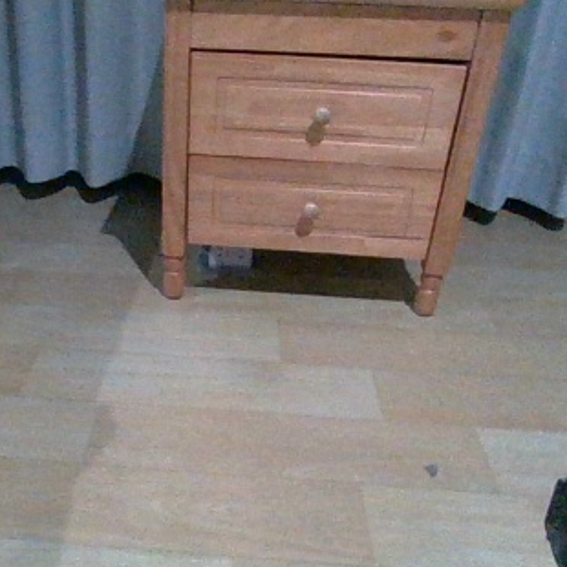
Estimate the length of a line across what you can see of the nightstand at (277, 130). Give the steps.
Physical size ≈ 44.1 cm
Edge pixels: (165, 125), (479, 141)
Size in the image = √((479 − 165)² + (141 − 125)²) = 314 px
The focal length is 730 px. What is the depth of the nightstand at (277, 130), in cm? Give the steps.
Depth = focal length × physical size / size in the image = 730 × 44.1 / 314 = 102.5 cm
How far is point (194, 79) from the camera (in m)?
1.008
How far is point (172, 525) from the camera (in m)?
0.786
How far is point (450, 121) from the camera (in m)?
1.007
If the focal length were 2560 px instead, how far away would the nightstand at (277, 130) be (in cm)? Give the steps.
Depth = focal length × physical size / size in the image = 2560 × 44.1 / 314 = 359.5 cm
